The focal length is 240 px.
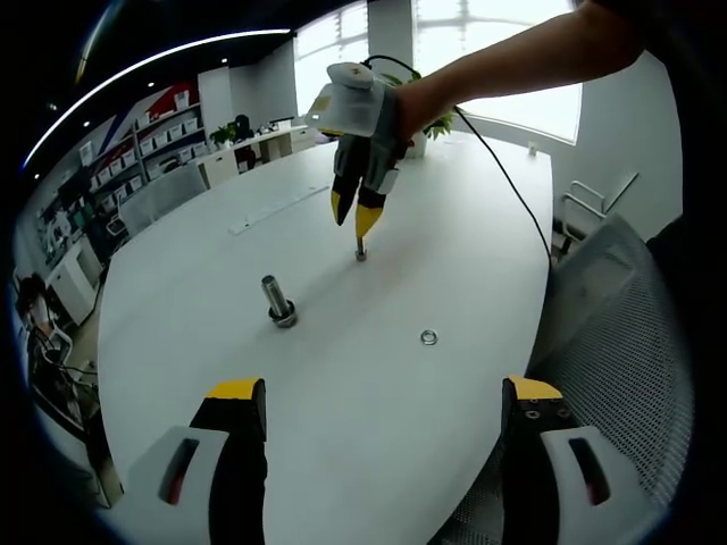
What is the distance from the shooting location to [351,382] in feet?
0.722

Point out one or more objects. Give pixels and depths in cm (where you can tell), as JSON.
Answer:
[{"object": "white power strip", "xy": [280, 208], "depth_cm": 54.0}, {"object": "small upright bolt", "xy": [359, 253], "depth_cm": 36.3}, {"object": "grey mesh chair", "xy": [615, 341]}, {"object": "large upright bolt", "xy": [277, 305], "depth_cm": 25.6}]

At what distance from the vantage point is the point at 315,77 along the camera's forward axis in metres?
2.621

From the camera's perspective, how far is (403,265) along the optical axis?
353mm

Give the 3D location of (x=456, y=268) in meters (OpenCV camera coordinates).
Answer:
(0.118, -0.014, 0.343)

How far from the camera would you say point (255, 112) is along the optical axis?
357.6cm

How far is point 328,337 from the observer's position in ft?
0.858

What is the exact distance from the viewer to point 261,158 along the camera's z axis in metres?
2.808

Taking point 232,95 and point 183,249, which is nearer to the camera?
point 183,249

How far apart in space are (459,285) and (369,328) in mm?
139

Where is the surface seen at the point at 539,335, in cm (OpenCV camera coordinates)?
(21.2, 7.5, 25.6)

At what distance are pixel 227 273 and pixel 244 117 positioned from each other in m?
3.587

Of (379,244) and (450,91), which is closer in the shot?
(450,91)

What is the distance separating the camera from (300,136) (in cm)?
277.0

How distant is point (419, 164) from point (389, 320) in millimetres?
707

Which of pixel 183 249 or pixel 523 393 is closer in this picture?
pixel 523 393

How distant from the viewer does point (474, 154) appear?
96.2 centimetres

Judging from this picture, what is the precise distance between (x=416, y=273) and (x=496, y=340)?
0.481 feet
